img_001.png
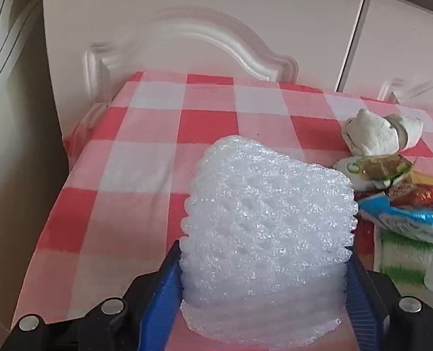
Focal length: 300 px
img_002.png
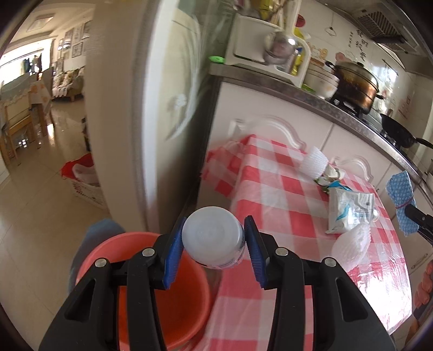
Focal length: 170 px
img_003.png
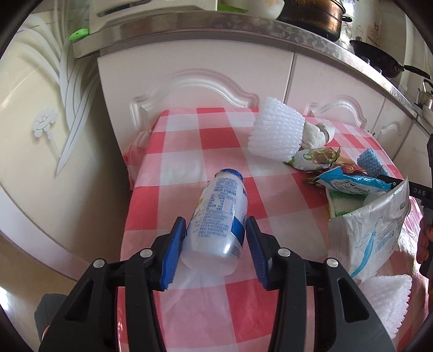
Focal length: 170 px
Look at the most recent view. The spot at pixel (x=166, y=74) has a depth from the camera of 26.4 centimeters.
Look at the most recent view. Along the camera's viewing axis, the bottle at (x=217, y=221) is 10.0 centimeters out.
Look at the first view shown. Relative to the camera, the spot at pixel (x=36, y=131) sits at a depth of 48.5 centimeters.
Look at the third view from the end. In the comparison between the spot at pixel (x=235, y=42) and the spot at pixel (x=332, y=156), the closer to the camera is the spot at pixel (x=332, y=156).
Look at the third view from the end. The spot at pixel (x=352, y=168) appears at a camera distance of 21.1 centimeters.
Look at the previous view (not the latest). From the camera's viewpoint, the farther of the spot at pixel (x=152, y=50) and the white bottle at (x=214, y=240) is the spot at pixel (x=152, y=50).
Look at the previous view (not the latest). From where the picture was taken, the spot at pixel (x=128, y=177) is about 33.7 centimeters away.
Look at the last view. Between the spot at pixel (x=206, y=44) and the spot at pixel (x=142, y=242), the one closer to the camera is the spot at pixel (x=142, y=242).
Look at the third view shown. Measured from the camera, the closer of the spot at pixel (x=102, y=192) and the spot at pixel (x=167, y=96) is the spot at pixel (x=167, y=96).
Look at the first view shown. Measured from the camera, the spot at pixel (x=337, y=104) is 33.9 centimeters away.
